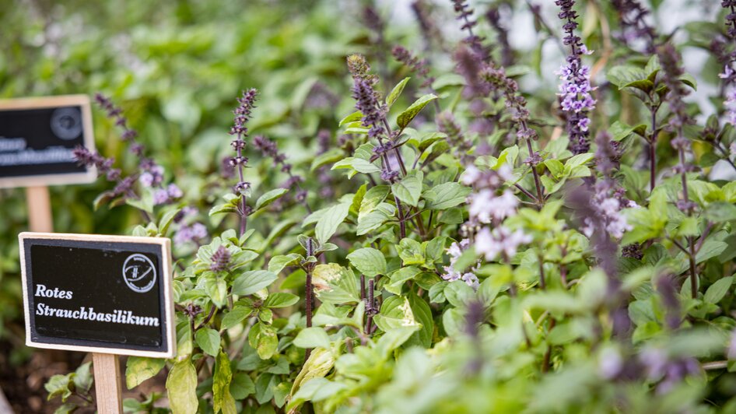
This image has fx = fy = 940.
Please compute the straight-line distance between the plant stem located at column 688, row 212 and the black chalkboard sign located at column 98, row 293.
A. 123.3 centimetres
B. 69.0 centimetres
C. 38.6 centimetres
C
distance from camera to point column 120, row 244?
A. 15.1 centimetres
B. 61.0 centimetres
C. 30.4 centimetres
B
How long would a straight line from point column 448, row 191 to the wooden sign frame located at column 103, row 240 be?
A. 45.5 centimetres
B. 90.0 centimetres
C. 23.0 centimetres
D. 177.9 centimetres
C
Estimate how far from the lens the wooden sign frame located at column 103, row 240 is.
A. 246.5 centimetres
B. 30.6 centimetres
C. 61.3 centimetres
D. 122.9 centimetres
C
